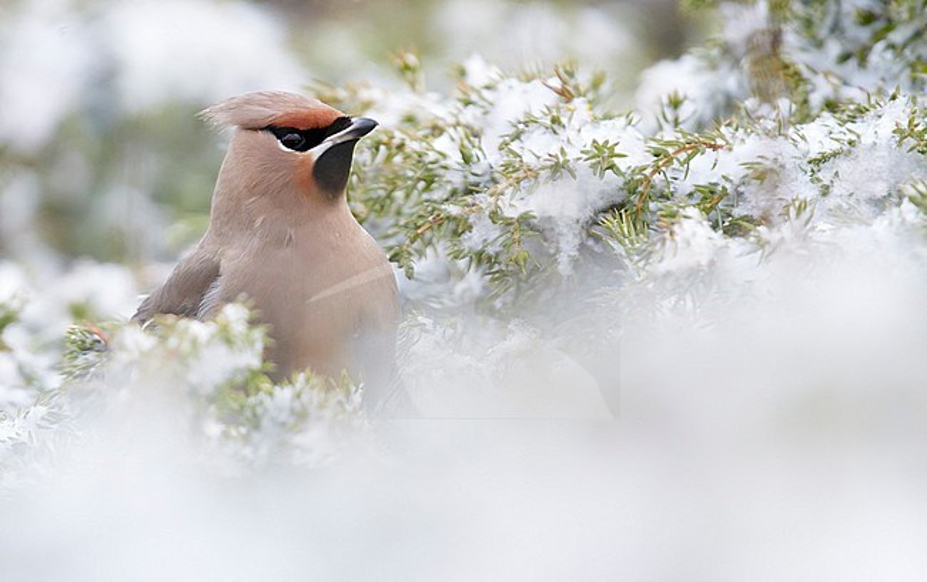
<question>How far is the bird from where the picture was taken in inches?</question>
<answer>22.0 inches</answer>
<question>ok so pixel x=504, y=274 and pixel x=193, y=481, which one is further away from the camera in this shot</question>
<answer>Pixel x=504, y=274</answer>
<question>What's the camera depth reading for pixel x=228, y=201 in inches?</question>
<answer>23.0 inches</answer>
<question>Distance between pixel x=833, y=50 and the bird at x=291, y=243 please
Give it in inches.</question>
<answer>7.4 inches</answer>
